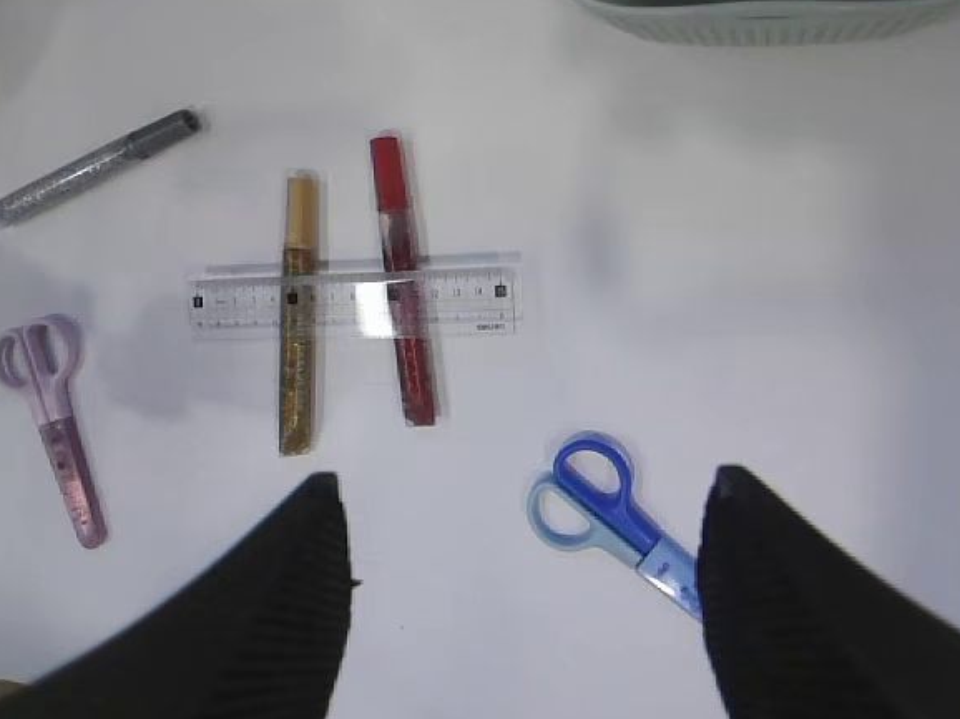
Operator: alignment move for the blue scissors near (620, 530)? Report lengths in mm.
Robot: Right by 46 millimeters, down by 151 millimeters.
Operator: Distance from the end of the fingers to the silver glue pen, please. Report lengths in mm.
Robot: 349 millimeters.
Operator: Is the purple scissors near (27, 364) positioned less than 200 millimeters from the arm's fingertips? Yes or no?
Robot: No.
Operator: Would the hand remain short of the blue scissors near (620, 530) following a 300 millimeters forward move along its axis? Yes or no?
Robot: No.
